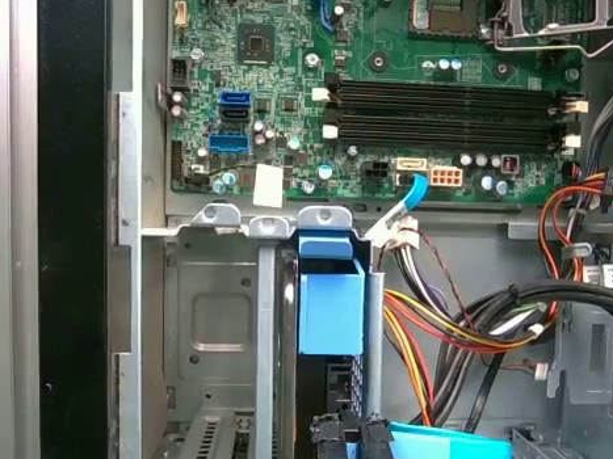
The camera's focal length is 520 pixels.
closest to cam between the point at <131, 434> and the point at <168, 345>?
the point at <131, 434>

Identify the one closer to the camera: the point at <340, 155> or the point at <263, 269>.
the point at <263, 269>

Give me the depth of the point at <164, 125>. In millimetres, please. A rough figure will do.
approximately 302 mm

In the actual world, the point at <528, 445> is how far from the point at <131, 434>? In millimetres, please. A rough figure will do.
approximately 245 mm

